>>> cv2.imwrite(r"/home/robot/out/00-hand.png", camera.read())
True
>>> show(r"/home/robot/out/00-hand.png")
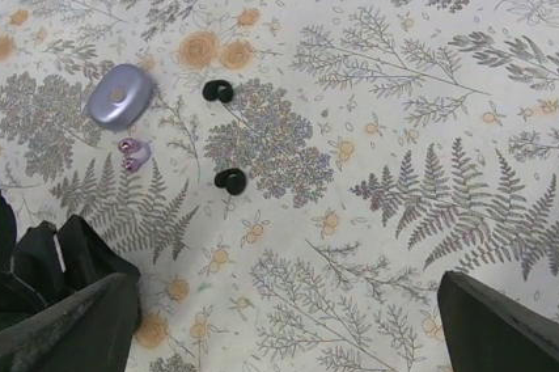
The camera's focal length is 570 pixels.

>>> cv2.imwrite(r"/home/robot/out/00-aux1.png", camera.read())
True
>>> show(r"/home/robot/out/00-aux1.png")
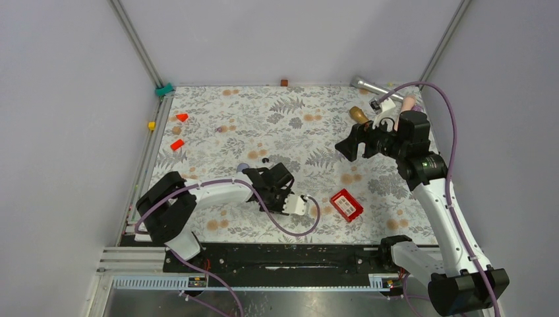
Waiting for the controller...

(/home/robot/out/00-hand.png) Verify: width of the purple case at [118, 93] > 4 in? no
